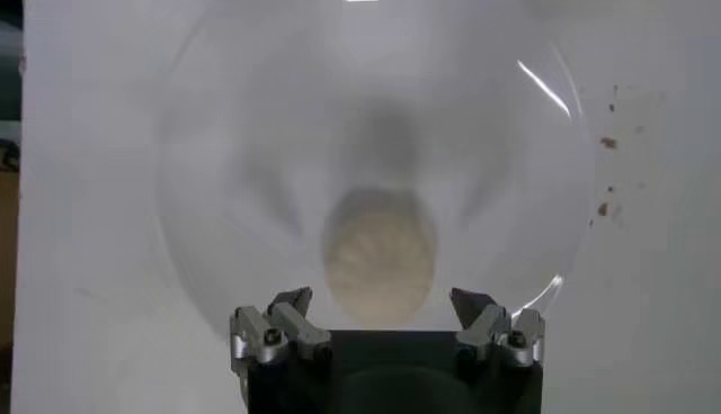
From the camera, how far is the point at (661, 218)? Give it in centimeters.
That's 31.1 cm.

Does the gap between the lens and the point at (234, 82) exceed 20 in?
no

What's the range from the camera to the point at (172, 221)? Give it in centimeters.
Its depth is about 25.6 cm.

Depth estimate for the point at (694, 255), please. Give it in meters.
Somewhere near 0.317 m.

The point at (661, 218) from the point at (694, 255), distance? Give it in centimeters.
Best guess: 4.6 cm.

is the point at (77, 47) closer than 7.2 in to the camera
no

